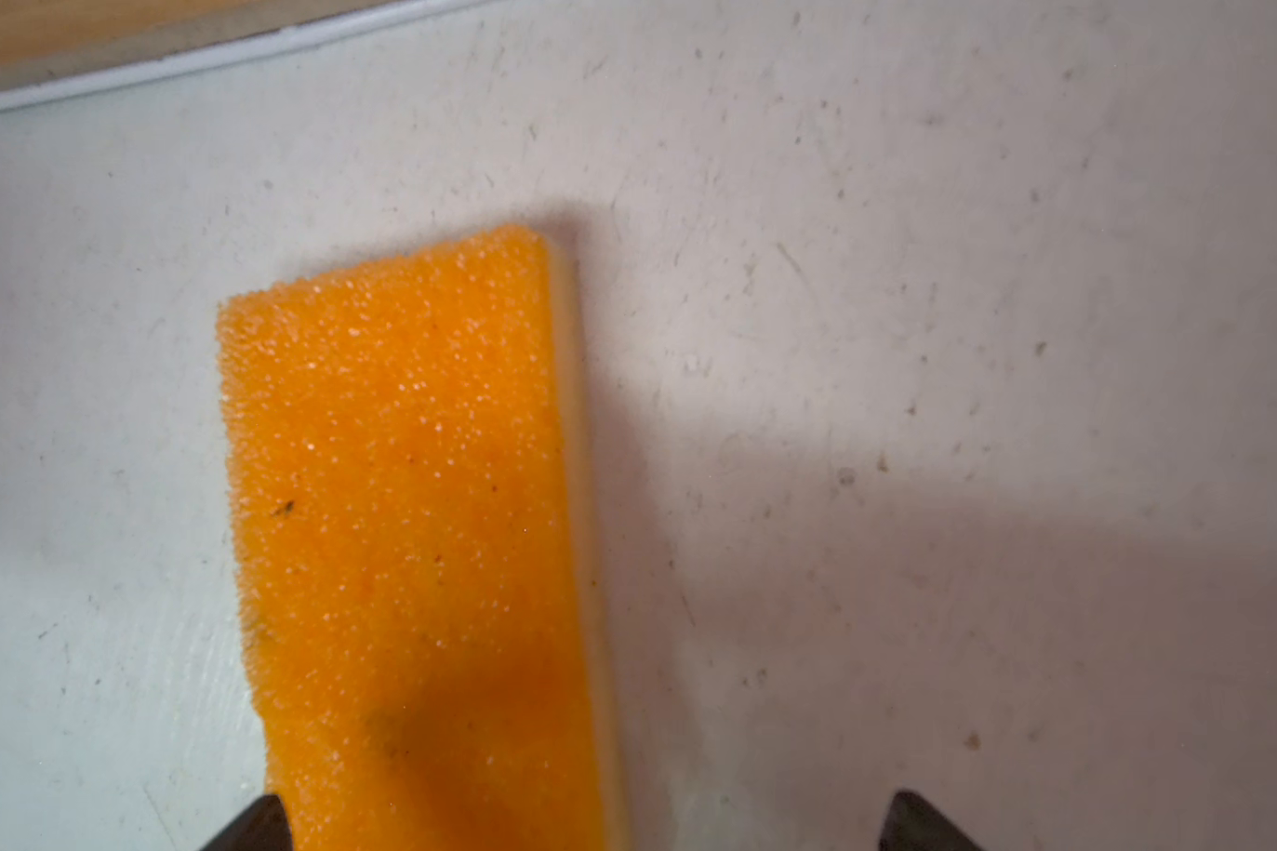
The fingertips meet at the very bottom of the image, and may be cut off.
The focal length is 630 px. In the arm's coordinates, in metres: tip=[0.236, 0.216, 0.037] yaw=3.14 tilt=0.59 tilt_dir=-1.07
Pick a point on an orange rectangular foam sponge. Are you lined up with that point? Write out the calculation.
Orange rectangular foam sponge: pixel (404, 410)
Going straight down, the gripper lands at: (590, 795)
Gap right in the image ~ -0.034 m
Gap up in the image ~ 0.062 m
Image right, in the arm's axes = (cos(yaw), sin(yaw)) = (cos(3.14), sin(3.14)) = (-1.000, 0.002)
Image up, in the arm's axes = (-sin(yaw), cos(yaw)) = (-0.002, -1.000)
Move = gap right * image right + gap up * image up = -0.034 * (-1.000, 0.002) + 0.062 * (-0.002, -1.000) = (0.034, -0.062) m
New position = tip + move = (0.236, 0.216) + (0.034, -0.062) = (0.270, 0.154) m
Length of the move = sqrt(0.034**2 + (-0.062)**2) = 0.071 m
Lined up (within 0.02 m)? 0.071 >= 0.02, so no
